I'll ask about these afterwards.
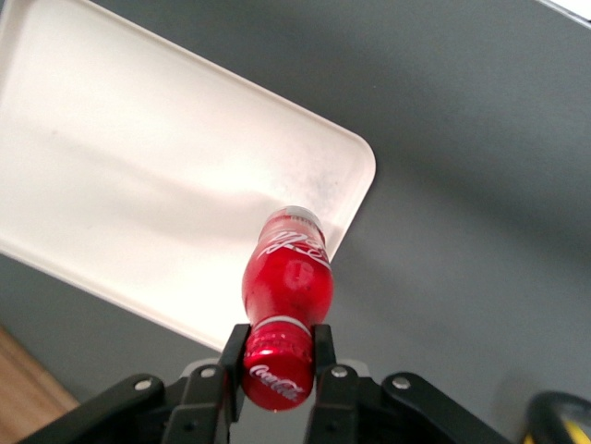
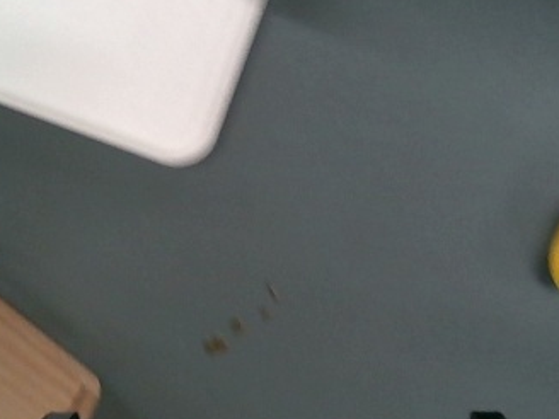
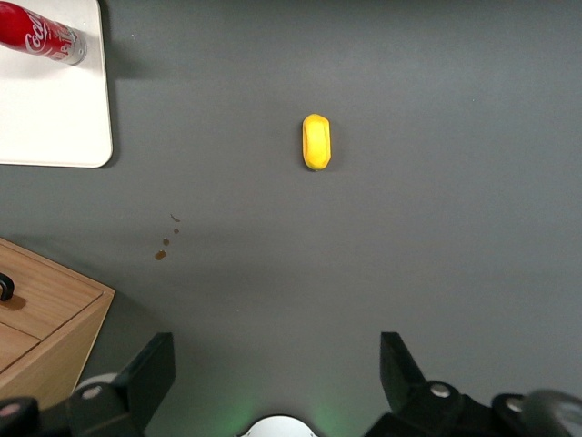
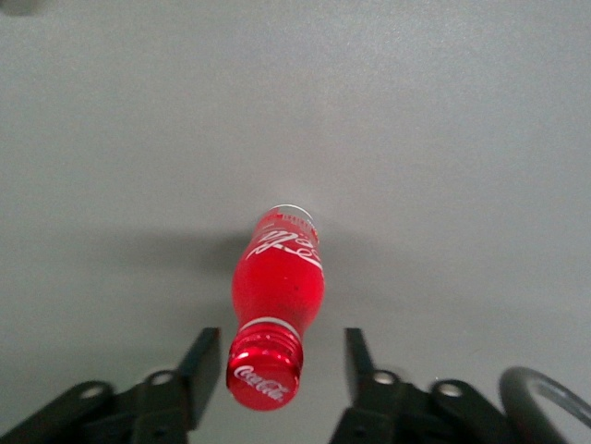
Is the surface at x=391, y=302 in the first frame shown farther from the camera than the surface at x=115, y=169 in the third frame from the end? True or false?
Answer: false
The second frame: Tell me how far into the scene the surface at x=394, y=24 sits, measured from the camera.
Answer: 50.5 cm
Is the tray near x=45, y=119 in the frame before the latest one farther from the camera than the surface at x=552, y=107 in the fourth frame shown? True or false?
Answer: true
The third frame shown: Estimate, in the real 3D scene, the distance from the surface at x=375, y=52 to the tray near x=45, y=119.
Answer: 52.8 cm
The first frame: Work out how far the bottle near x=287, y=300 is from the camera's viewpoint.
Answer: 14.8 cm
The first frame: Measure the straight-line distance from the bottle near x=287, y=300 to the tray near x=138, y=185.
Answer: 27.8 cm
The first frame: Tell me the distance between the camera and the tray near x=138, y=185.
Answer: 36.4 cm
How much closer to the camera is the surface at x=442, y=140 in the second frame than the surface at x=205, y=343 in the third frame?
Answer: 11.8 cm
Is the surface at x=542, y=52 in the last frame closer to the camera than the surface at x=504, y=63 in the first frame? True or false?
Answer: true
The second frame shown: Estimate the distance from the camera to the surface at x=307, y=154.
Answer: 53.8 cm
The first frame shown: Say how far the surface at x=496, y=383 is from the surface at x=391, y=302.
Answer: 15.9 cm
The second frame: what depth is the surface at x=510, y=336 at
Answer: 59.1 cm
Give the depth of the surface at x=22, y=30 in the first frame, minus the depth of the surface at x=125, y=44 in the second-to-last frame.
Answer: -19.1 cm
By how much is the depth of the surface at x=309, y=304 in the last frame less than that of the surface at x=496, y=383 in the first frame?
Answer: 25.2 cm
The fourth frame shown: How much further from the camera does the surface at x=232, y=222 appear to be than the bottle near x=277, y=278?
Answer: 14.8 cm
